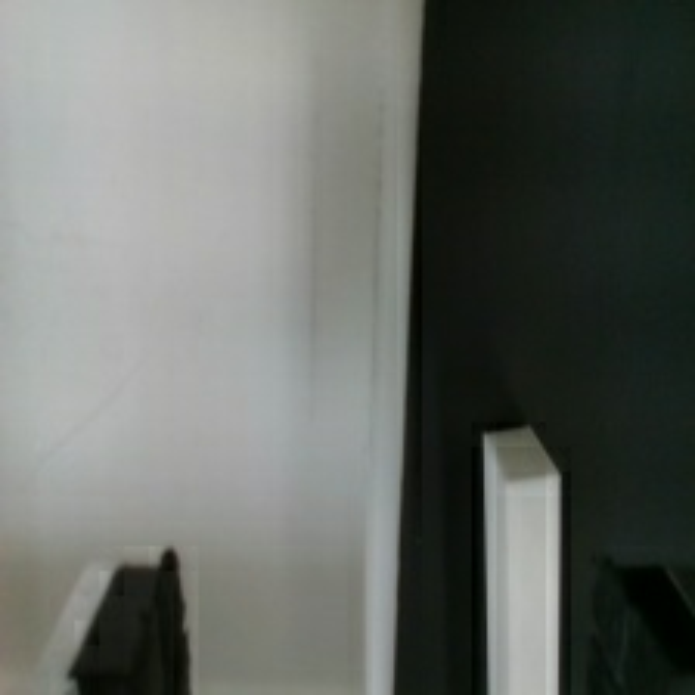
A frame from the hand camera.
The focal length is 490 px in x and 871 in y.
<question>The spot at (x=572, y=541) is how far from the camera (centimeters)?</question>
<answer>22.5</answer>
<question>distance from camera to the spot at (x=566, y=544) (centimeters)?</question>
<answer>22.5</answer>
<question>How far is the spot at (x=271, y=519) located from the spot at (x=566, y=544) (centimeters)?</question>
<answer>13.4</answer>
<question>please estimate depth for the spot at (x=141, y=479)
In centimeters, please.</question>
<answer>21.2</answer>
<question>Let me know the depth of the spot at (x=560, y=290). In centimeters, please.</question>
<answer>20.9</answer>
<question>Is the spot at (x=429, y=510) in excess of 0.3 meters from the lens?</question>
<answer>No.</answer>
